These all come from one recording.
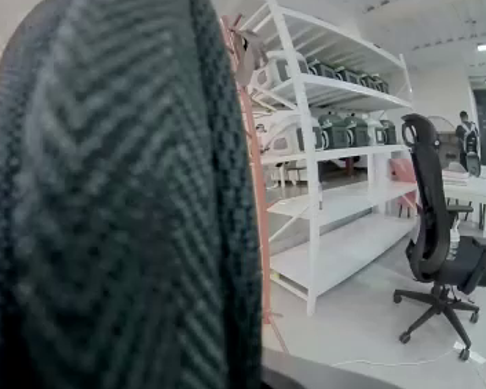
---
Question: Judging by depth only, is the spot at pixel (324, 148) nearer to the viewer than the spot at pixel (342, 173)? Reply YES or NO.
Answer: YES

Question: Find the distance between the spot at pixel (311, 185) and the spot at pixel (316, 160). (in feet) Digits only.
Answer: 0.4

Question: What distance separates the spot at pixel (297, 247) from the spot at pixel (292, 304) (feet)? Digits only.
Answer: 2.2

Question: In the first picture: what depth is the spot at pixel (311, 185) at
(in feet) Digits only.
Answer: 4.0

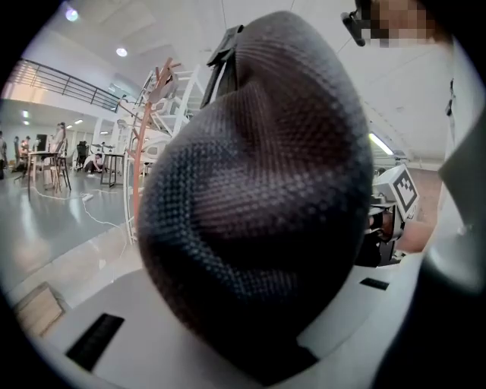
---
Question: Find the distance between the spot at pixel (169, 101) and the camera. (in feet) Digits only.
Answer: 2.6

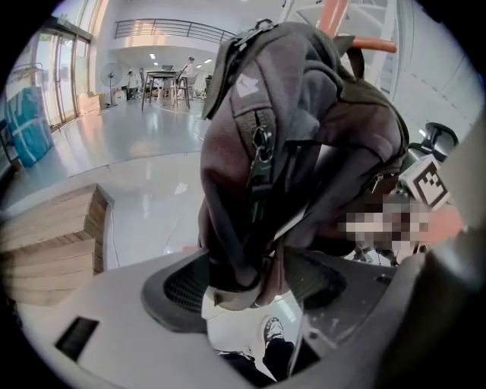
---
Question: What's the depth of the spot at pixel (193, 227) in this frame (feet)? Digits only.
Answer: 2.2

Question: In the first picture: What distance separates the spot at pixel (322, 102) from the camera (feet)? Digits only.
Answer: 6.3

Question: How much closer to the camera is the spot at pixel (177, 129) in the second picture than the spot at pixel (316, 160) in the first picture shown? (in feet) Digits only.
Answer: 1.2

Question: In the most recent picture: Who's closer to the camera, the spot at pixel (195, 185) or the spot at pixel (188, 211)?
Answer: spot at pixel (188, 211)

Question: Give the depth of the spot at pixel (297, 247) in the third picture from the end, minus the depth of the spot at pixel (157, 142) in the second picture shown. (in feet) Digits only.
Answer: 3.7

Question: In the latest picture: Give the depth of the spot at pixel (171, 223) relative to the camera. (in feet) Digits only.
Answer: 2.1

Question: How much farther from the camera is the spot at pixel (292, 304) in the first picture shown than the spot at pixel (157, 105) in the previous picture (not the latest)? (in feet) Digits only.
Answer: 2.2

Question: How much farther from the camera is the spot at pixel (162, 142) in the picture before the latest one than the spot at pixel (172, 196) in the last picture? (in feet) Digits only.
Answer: 0.5

